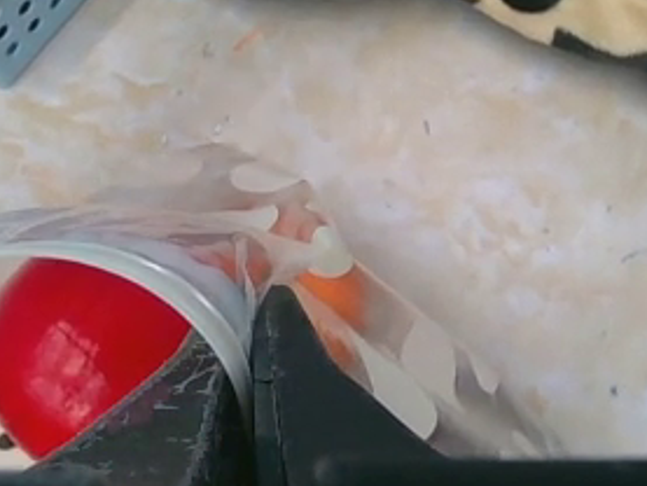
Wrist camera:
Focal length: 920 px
<question>Tell me how far into the scene the spot at (437, 232) sits, measured from the camera. Give it in cm. A rough figure will do.</question>
<answer>39 centimeters</answer>
<question>What's the depth of the spot at (267, 183) in this frame? Give it in cm. A rough figure will do.</question>
<answer>39 centimeters</answer>
<question>how far between the spot at (267, 183) and the spot at (554, 353)
Give it in cm. A rough figure will do.</question>
<answer>14 centimeters</answer>
